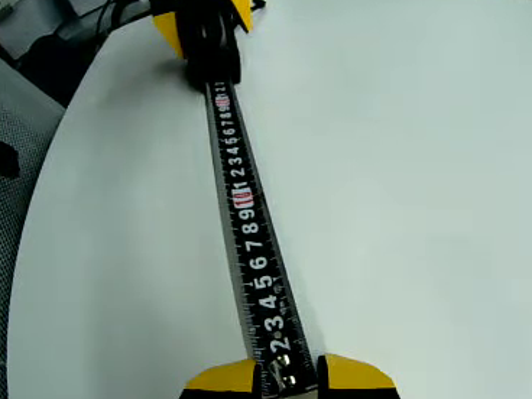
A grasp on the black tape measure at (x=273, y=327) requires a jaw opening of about 24 mm.
